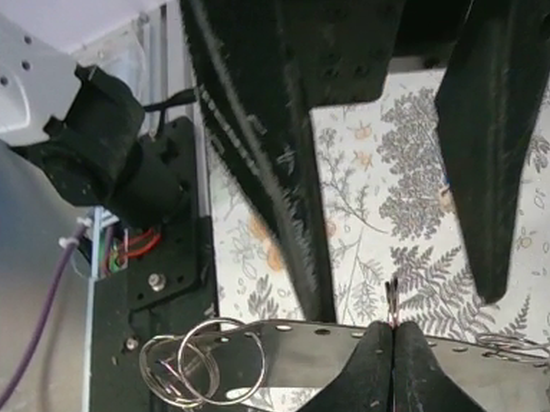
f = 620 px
- Tell me the distance from the viewpoint to the spot at (336, 369).
(A) 16.8 centimeters
(B) 8.1 centimeters
- (A) 16.8 centimeters
- Is the spot at (540, 121) further back in the scene than the spot at (141, 52)?
(A) No
(B) Yes
- (A) No
- Estimate how far from the lens the spot at (438, 302) is.
(A) 13.0 centimeters
(B) 23.1 centimeters
(C) 41.1 centimeters
(D) 73.1 centimeters
- (C) 41.1 centimeters
- What's the camera depth reading for the spot at (73, 325)?
(A) 58.2 centimeters
(B) 30.4 centimeters
(C) 111.7 centimeters
- (A) 58.2 centimeters
- The spot at (533, 286) vs the spot at (174, 26): is the first one nearer the camera?
(A) No
(B) Yes
- (B) Yes
- How far is it from the spot at (336, 369) over to the spot at (540, 121)?
(A) 51.6 centimeters
(B) 76.8 centimeters
(C) 34.7 centimeters
(D) 114.2 centimeters
- (C) 34.7 centimeters
- Measure the spot at (141, 52) to the spot at (174, 26), straight line.
(A) 0.8 centimeters
(B) 2.6 centimeters
(C) 1.4 centimeters
(D) 4.8 centimeters
- (D) 4.8 centimeters
